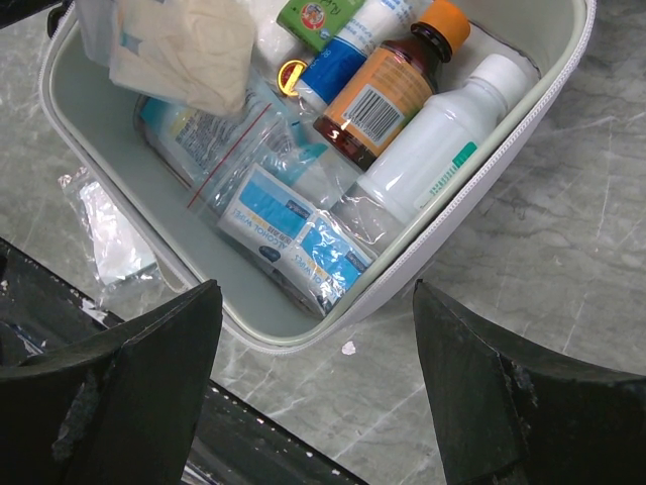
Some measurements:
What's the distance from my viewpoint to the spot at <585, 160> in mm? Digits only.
227
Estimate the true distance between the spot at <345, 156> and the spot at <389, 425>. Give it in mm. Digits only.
172
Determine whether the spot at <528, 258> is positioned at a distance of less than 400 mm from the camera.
Yes
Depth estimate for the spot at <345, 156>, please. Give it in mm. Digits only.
238
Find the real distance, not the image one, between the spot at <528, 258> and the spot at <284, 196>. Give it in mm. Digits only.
151
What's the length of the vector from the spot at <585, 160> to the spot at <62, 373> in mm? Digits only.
260
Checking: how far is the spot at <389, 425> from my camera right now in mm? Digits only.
253
